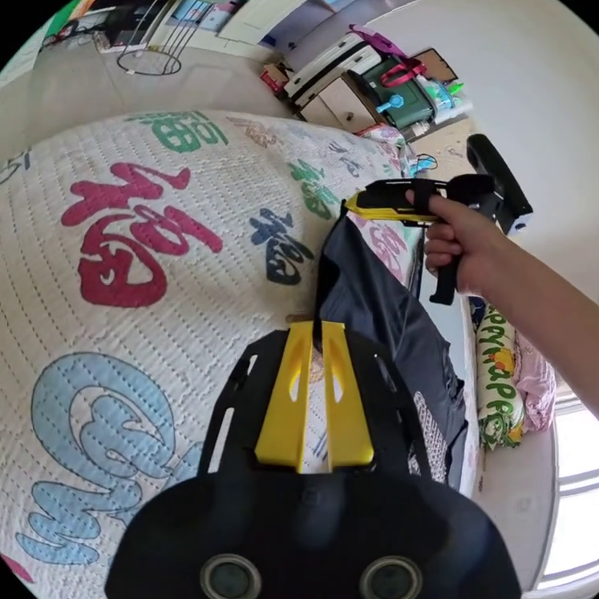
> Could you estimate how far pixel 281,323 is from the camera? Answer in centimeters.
Pixel 281,323 sits about 24 cm away.
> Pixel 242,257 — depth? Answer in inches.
Roughly 9 in from the viewpoint.
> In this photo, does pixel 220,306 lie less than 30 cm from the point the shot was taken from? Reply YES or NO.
YES.
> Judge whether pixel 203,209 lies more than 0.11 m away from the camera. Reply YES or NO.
YES.
